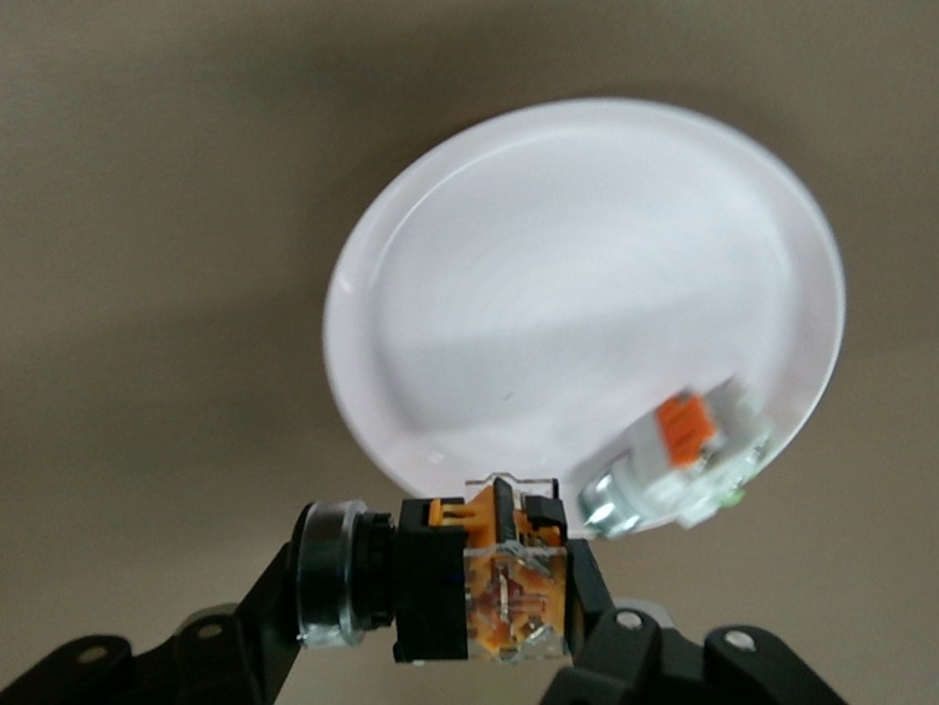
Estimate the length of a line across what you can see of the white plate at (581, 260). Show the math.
Physical size ~ 18.0 cm
Edges: (340, 411), (816, 206)
Apparent size = sqrt((816 - 340)**2 + (411 - 206)**2) = 518 px
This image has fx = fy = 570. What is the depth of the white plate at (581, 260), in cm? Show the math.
Depth = focal length * physical size / apparent size = 570 * 18.0 / 518 = 19.8 cm
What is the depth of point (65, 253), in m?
0.217
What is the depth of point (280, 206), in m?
0.204
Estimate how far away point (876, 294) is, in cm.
20.7
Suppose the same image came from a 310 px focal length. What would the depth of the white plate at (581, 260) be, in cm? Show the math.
Depth = focal length * physical size / apparent size = 310 * 18.0 / 518 = 10.8 cm
